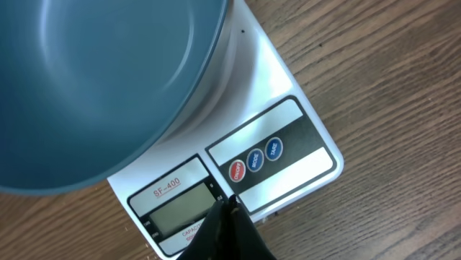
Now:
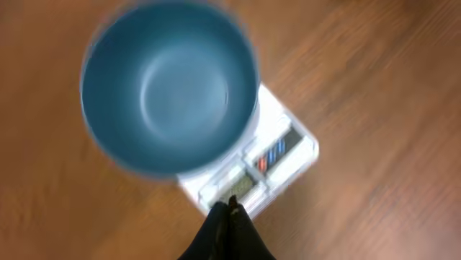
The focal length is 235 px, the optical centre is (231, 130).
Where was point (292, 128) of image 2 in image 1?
[302, 120]
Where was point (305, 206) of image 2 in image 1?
[296, 249]
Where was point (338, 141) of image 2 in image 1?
[379, 157]
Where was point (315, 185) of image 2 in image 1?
[319, 220]
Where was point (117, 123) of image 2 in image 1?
out of view
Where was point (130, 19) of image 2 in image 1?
out of view
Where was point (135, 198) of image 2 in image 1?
hidden
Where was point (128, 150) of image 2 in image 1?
out of view
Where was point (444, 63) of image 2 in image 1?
out of view
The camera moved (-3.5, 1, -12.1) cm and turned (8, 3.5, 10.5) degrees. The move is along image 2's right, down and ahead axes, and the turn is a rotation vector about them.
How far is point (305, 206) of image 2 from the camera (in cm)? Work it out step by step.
In image 1: (296, 249)
Lens distortion: small
Corrected for the turn = (296, 249) rotated by (-8, -3.5, -10.5) degrees = (310, 277)
Parallax in y = 277 - 206 = 71 px
Pixels from centre = 277 - 130 = 147 px
Depth = (focal length * move down - pixels from centre * move ahead) / parallax = (235 * 1 - 147 * (-12.1)) / 71 = (235 - (-1778.7)) / 71 = 2013.7 / 71 = 28.4 cm
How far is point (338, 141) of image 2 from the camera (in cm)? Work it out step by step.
In image 1: (379, 157)
Lens distortion: small
Corrected for the turn = (379, 157) rotated by (-8, -3.5, -10.5) degrees = (367, 163)
Parallax in x = 367 - 338 = 29 px
Pixels from centre = 367 - 231 = 136 px
Depth = (focal length * move right - pixels from centre * move ahead) / parallax = (235 * (-3.5) - 136 * (-12.1)) / 29 = (-822.5 - (-1645.6)) / 29 = 823.1 / 29 = 28.4 cm
